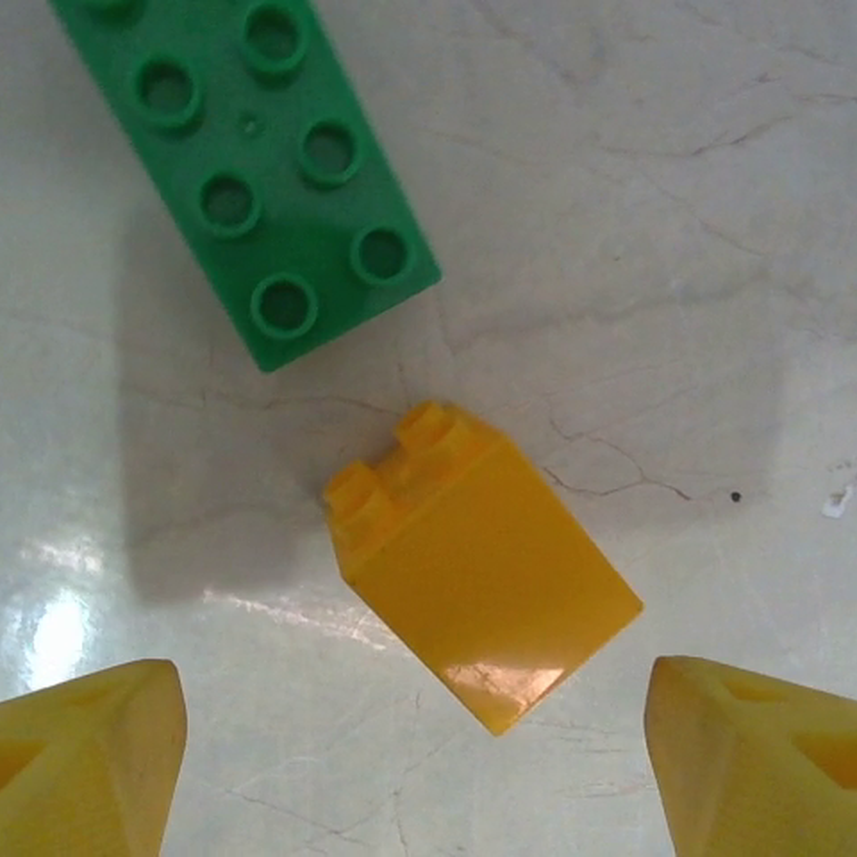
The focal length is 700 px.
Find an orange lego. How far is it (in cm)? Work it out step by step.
Location: (459, 545)
Edge pixels: (392, 628), (550, 489)
Span in the image = √((550 - 392)² + (628 - 489)²) = 210 px
Real span ≈ 3.1 cm
Depth = focal length × real span / span in the image = 700 × 3.1 / 210 = 10.3 cm
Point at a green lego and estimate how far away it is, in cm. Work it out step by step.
Location: (232, 99)
Edge pixels: (159, 189), (347, 82)
Span in the image = √((347 - 159)² + (189 - 82)²) = 216 px
Real span ≈ 3.0 cm
Depth = focal length × real span / span in the image = 700 × 3.0 / 216 = 9.7 cm
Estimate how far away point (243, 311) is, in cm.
10.0
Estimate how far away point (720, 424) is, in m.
0.143
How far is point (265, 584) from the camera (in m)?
0.130
